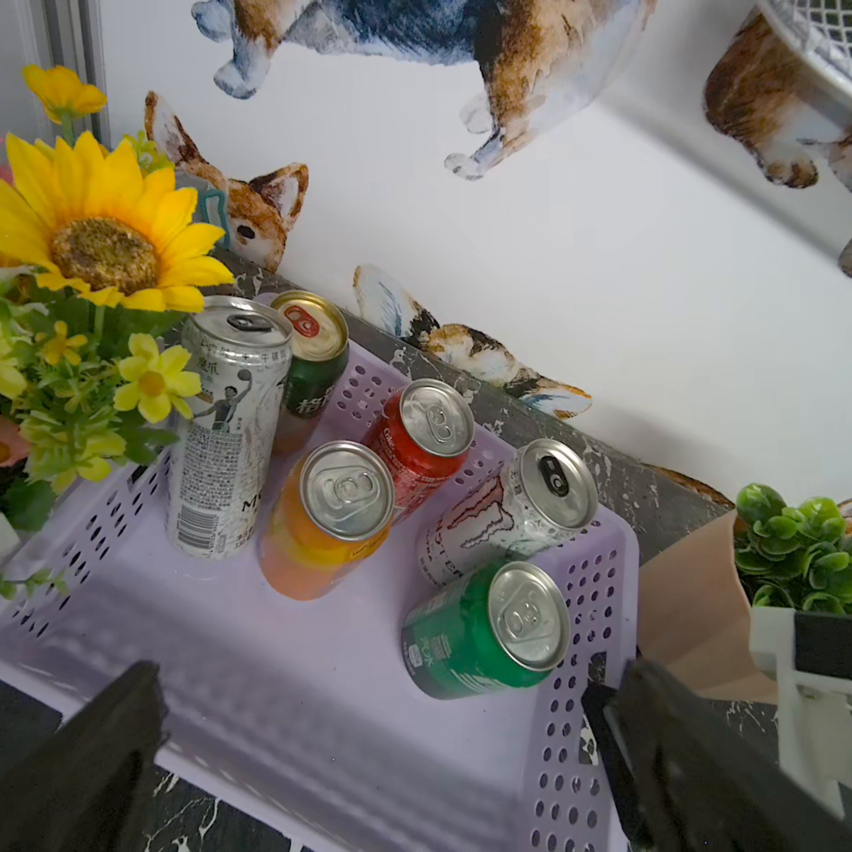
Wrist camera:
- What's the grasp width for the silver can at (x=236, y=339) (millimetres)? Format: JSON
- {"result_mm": 52}
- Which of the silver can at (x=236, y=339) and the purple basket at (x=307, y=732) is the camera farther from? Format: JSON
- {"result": "purple basket"}
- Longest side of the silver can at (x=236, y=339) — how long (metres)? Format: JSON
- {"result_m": 0.160}
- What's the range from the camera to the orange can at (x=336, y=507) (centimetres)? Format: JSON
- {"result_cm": 25.8}
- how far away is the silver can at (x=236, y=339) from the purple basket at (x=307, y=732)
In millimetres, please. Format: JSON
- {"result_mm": 228}
